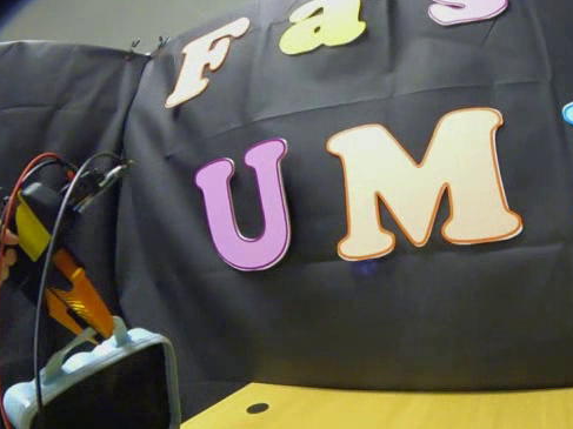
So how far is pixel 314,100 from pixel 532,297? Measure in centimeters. 65.5
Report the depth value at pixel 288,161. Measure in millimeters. 831
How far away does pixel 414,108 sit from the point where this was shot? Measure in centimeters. 70.1
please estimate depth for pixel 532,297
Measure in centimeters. 53.5
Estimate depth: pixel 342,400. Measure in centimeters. 68.9
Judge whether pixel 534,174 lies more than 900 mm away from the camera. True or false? False
